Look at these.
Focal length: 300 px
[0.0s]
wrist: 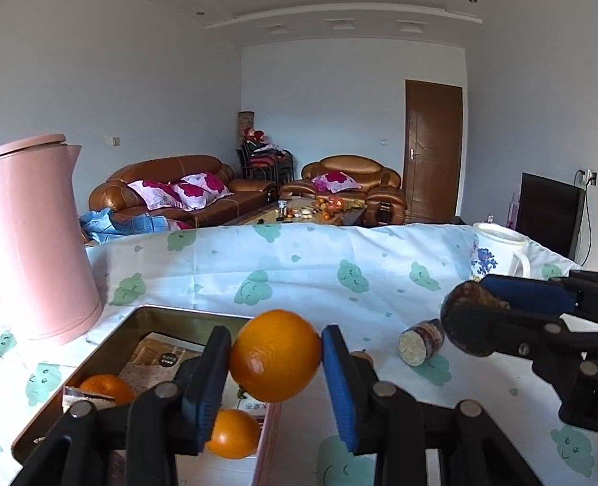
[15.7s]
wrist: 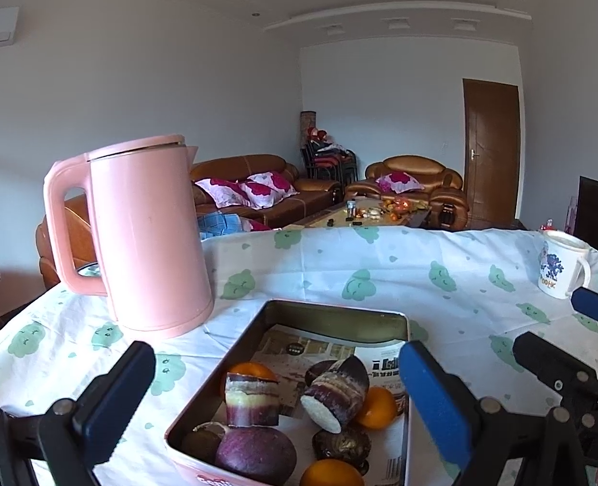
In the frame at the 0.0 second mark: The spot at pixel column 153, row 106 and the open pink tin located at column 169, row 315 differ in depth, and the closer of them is the open pink tin located at column 169, row 315.
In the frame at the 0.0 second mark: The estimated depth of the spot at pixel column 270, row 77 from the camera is 13.6 feet.
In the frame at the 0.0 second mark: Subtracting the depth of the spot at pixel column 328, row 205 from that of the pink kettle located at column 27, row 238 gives -6.6 feet.
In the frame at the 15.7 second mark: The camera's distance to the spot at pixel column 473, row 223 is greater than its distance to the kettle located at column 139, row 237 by 11.6 feet.
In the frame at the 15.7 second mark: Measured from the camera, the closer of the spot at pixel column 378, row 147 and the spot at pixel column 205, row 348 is the spot at pixel column 205, row 348.
